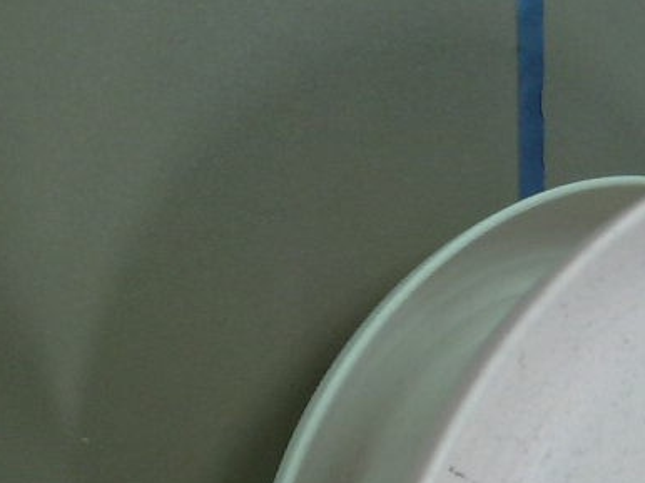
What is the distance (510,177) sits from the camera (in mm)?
229

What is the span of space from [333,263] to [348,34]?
0.06 meters

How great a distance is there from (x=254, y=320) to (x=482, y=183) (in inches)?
3.07

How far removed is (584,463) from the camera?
0.18 metres

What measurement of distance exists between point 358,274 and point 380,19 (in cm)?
6.7

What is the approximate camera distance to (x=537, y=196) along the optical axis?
8.66 inches

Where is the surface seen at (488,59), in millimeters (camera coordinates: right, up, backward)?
(47, 51, -225)

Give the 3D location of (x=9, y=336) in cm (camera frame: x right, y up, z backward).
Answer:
(-7.0, -2.1, -17.0)

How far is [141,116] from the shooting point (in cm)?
18.3

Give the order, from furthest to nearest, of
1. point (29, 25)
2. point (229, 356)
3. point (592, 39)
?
point (592, 39) → point (229, 356) → point (29, 25)

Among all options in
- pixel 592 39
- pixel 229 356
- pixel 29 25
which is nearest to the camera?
pixel 29 25

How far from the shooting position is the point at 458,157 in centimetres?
22.1

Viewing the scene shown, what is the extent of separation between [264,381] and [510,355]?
0.06 meters

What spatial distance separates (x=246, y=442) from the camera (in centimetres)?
19.4

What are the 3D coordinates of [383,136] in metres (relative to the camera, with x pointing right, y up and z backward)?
(0.016, 0.028, -0.211)

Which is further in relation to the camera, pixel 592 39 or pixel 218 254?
pixel 592 39

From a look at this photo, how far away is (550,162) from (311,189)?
3.07 inches

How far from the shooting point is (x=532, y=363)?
0.567 ft

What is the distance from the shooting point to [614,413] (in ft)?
0.61

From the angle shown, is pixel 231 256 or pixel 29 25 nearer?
pixel 29 25

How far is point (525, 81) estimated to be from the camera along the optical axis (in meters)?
0.23

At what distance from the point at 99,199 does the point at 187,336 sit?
3.9cm

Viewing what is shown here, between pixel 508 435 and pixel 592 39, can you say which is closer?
pixel 508 435
